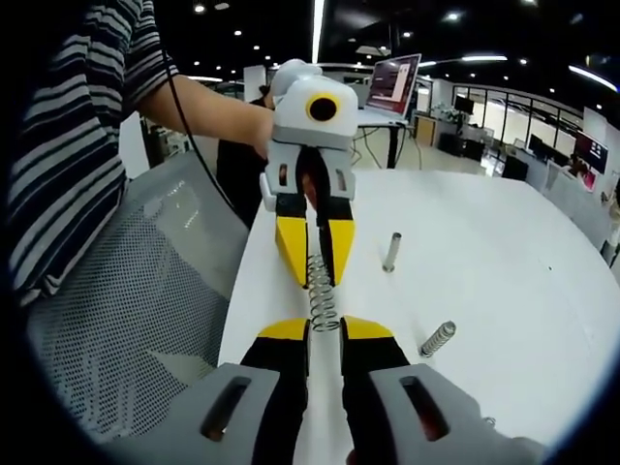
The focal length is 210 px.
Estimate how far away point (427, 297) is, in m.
0.219
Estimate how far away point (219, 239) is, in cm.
27.8
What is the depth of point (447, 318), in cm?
19.1
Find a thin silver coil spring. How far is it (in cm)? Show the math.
Location: (324, 317)
Edges: (309, 295), (332, 290)
Apparent span = sqrt((332 - 309)**2 + (295 - 290)**2) = 24 px
Real span ~ 1.5 cm
Distance from the camera = focal length * real span / apparent span = 210 * 1.5 / 24 = 13.1 cm
